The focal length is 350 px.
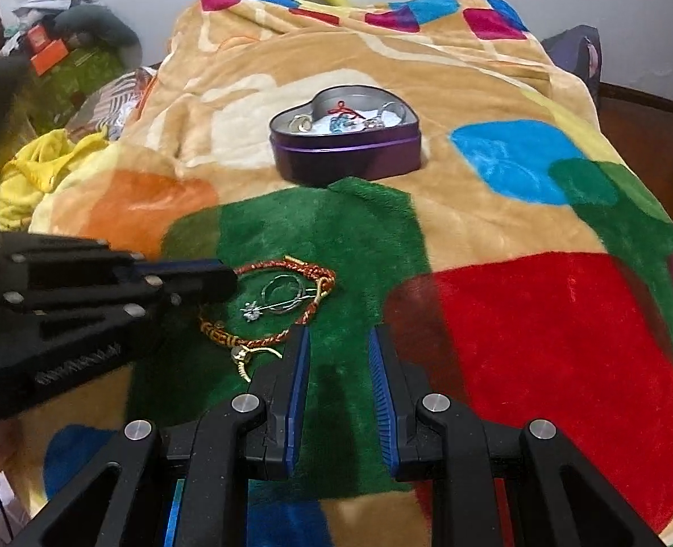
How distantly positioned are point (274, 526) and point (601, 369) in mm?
148

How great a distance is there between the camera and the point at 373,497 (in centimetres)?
11.0

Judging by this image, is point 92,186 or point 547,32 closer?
point 92,186

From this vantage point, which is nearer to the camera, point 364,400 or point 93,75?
point 364,400

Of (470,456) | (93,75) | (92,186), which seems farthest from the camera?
(93,75)

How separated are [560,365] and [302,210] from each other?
0.16 meters

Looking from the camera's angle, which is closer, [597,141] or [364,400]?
[364,400]

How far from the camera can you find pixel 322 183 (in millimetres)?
218

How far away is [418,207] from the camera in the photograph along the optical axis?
0.18 m

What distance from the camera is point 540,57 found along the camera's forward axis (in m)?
0.45

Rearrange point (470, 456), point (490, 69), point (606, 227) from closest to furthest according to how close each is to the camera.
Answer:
point (470, 456) < point (606, 227) < point (490, 69)

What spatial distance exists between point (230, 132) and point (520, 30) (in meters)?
0.59

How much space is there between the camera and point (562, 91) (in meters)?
0.37

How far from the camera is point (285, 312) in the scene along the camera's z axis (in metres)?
0.16

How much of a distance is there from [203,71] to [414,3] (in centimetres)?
46.5

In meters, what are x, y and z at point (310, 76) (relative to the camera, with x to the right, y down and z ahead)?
(-0.026, -0.197, 0.313)

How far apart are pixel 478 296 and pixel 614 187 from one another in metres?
0.15

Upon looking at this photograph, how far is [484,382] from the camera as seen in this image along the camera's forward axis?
0.13 metres

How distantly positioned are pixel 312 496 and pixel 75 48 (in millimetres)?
1846

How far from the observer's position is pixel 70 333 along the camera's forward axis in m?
0.08

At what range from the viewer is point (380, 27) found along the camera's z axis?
22.70 inches

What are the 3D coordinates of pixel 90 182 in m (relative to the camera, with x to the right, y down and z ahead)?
(-0.194, -0.068, 0.220)

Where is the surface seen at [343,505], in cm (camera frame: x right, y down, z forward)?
(0.3, 8.5, 10.8)
